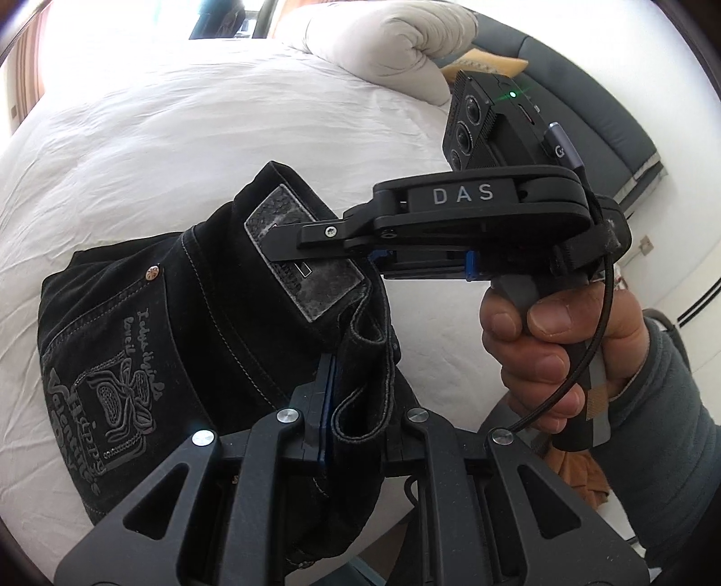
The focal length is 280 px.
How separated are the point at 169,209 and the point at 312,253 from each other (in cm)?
17.3

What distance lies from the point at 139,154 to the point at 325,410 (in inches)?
12.97

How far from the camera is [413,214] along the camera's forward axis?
3.35 inches

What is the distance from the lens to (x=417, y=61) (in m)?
0.65

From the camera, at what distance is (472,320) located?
252mm

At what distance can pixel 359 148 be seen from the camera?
1.195 feet

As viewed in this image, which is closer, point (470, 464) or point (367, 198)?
point (470, 464)

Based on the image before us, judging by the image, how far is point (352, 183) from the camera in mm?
304

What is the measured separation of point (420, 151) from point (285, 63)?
52.5 centimetres

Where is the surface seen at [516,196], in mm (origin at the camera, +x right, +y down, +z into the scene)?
(48, -29, 69)

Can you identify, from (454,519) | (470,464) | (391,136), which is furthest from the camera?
(391,136)

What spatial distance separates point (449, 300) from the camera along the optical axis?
254 millimetres

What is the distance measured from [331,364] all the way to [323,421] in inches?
1.23

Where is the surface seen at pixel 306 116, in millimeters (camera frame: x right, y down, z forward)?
(-79, -285, 375)

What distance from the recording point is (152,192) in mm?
197

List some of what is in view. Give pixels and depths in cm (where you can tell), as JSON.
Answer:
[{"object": "white bed", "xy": [157, 149], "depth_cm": 22.7}, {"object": "dark headboard", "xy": [586, 90]}, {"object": "white pillow", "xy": [387, 49]}]

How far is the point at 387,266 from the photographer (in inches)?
4.93

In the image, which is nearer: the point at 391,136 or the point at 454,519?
the point at 454,519
